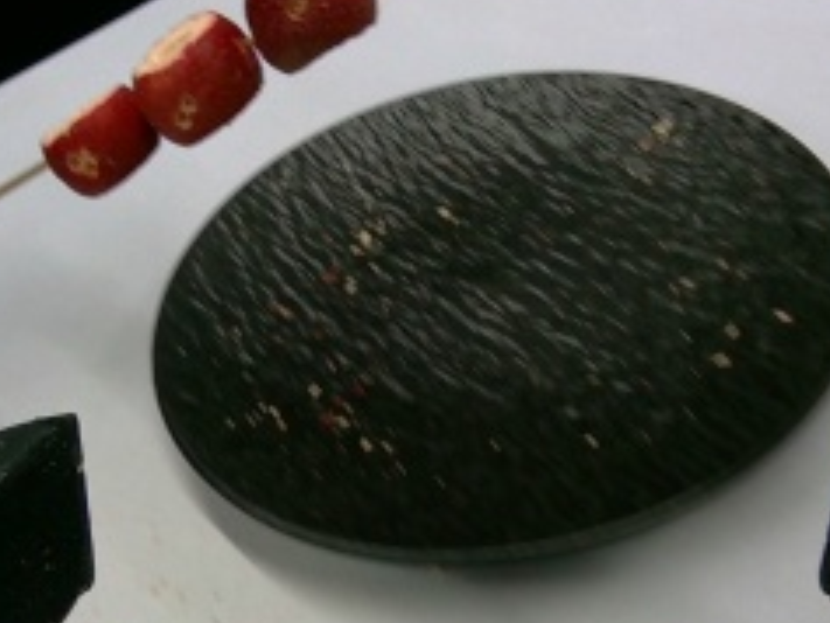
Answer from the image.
<question>For my lab report, what is the width of the red cored fruit slice @ (197, 78)? Answer in a sentence.</question>
<answer>The width across the red cored fruit slice @ (197, 78) works out to 3.0 centimetres.</answer>
<question>how far apart the red cored fruit slice @ (197, 78) and the round black speckled plate @ (513, 309)
Answer in a sentence.</question>
<answer>The distance of the red cored fruit slice @ (197, 78) from the round black speckled plate @ (513, 309) is about 11.1 centimetres.</answer>
<question>Need depth of the red cored fruit slice @ (197, 78) from the camera. Answer in a sentence.</question>
<answer>Measured from the camera, the red cored fruit slice @ (197, 78) is 17.5 centimetres away.</answer>
